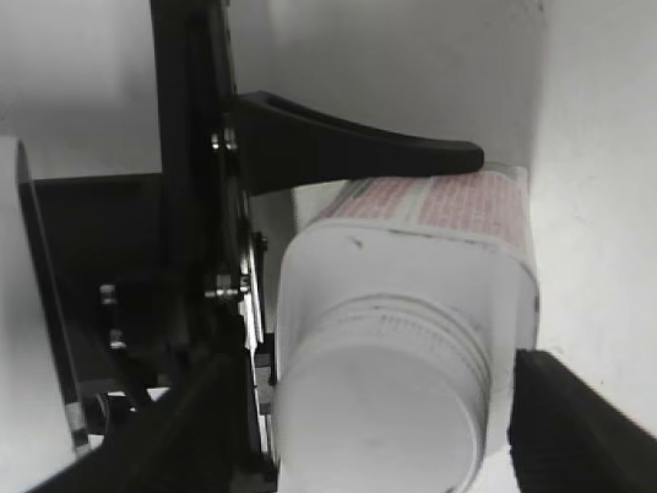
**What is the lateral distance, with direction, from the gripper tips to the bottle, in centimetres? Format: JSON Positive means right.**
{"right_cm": 0.7}

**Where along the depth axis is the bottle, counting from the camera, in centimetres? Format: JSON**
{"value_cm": 11.5}

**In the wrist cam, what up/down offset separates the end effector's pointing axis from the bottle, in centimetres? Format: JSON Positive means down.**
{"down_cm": -2.0}

